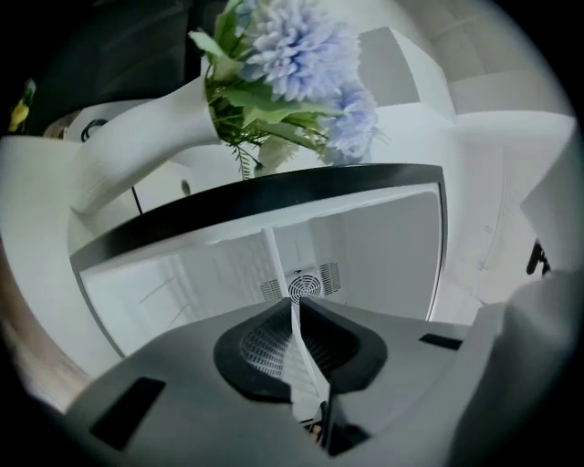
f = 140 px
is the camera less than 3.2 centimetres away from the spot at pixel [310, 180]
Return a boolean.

False

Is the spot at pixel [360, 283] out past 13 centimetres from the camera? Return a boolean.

True

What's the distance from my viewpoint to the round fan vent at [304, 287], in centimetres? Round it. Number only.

31

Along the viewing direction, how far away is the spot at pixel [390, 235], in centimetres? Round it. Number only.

19

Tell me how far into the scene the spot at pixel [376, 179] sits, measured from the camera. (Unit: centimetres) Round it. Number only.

9

